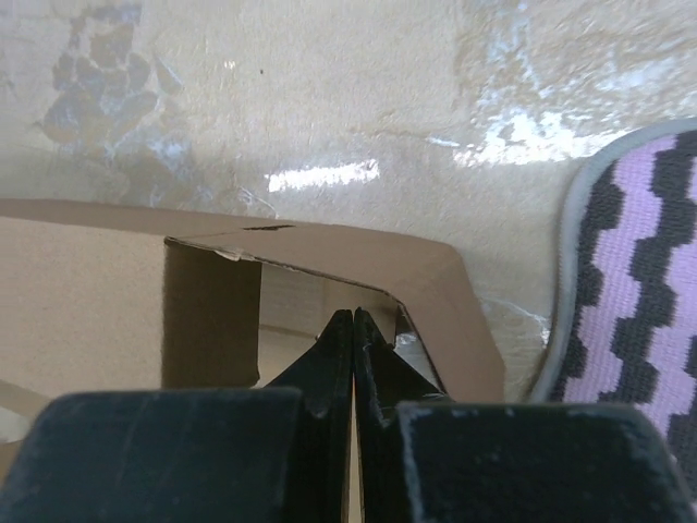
distance camera the spot at column 543, row 242 Answer: roughly 15.4cm
Calculate the distance from the spot at column 650, row 180 to the spot at column 110, row 360. Answer: roughly 15.9cm
how far the spot at column 216, row 303 from the spot at column 679, row 124 Answer: roughly 15.0cm
